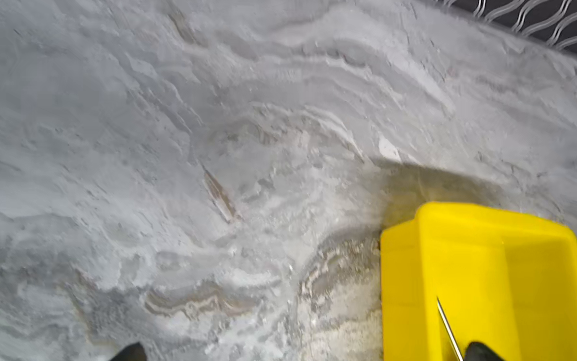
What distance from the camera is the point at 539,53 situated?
1.599 ft

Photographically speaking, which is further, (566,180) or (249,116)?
(566,180)

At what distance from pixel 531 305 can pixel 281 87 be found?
327 millimetres

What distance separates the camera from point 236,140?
0.994 ft

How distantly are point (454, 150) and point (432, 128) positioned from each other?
0.121 ft

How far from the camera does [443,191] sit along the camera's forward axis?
355mm

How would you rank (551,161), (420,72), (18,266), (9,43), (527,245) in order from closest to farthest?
(18,266), (9,43), (527,245), (420,72), (551,161)

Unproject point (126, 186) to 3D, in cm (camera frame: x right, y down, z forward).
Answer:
(-12.7, 0.4, 26.6)

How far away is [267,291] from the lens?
0.892 ft

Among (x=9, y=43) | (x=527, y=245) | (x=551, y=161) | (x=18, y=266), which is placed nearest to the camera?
(x=18, y=266)

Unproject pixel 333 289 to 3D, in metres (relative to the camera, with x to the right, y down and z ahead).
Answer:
(0.041, 0.091, 0.287)

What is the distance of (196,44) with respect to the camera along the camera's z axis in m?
0.320

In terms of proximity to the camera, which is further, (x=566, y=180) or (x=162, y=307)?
(x=566, y=180)

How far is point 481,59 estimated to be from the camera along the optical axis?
44.1cm

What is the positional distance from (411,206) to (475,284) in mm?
100

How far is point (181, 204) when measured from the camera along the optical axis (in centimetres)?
27.4

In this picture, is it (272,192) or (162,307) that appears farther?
(272,192)

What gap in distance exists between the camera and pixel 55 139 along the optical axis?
26.2 cm

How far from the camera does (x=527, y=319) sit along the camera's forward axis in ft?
1.033

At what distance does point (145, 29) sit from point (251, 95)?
10.9cm

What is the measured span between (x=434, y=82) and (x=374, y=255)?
0.750 feet

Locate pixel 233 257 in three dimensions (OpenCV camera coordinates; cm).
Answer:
(-4.5, 5.9, 27.2)

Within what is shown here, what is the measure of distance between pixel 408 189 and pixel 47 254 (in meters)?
0.317
